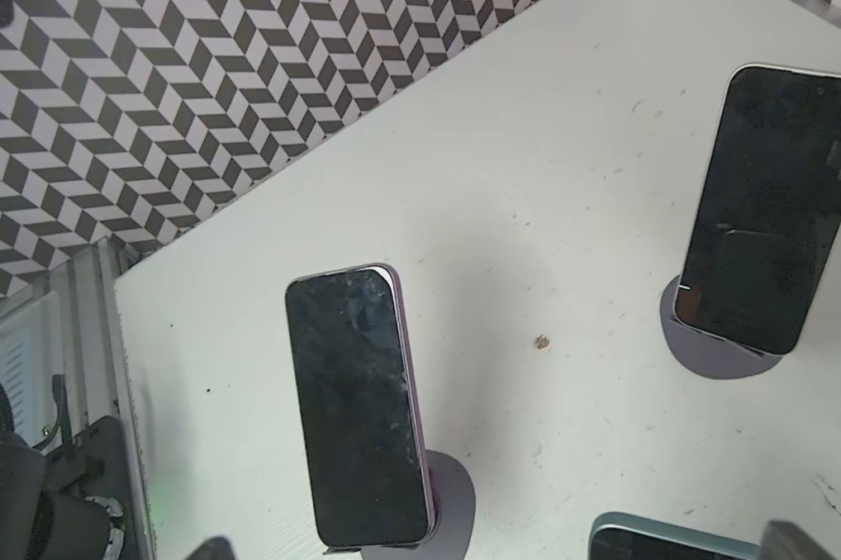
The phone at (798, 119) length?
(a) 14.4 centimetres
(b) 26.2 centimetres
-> (a) 14.4 centimetres
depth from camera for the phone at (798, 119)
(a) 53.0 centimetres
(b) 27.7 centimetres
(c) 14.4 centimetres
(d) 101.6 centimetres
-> (b) 27.7 centimetres
